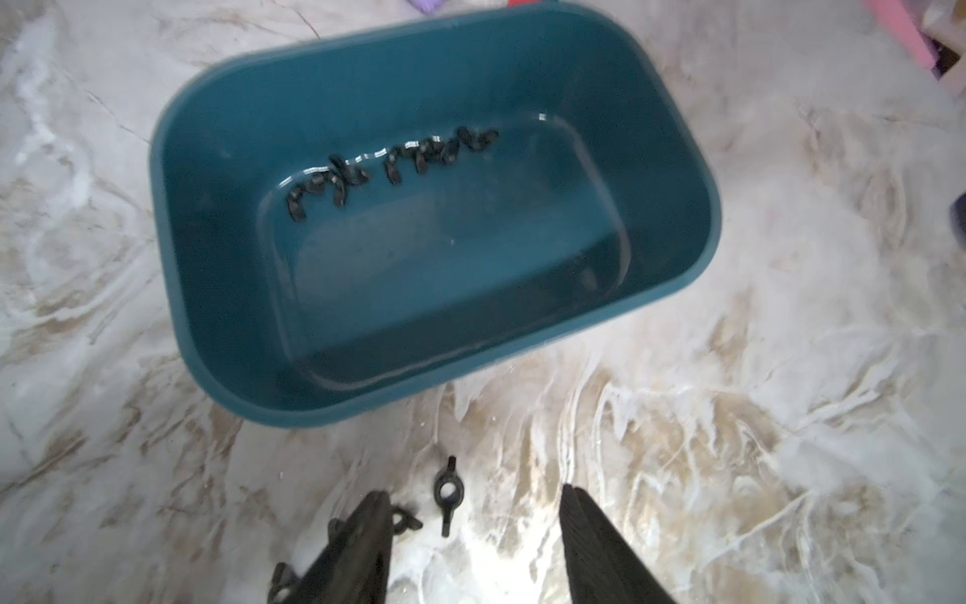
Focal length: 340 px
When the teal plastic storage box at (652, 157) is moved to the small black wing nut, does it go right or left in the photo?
Left
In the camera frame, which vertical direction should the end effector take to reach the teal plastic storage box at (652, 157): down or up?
Up
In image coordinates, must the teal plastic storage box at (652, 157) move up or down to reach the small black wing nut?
Down
